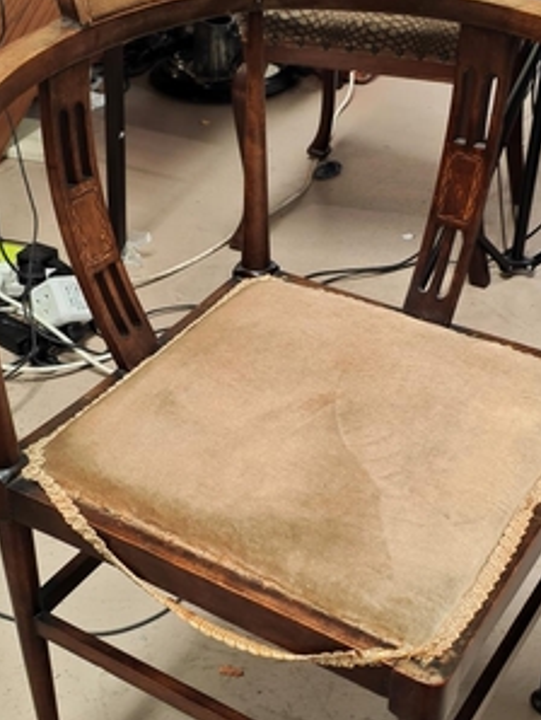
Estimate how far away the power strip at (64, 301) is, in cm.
176.4
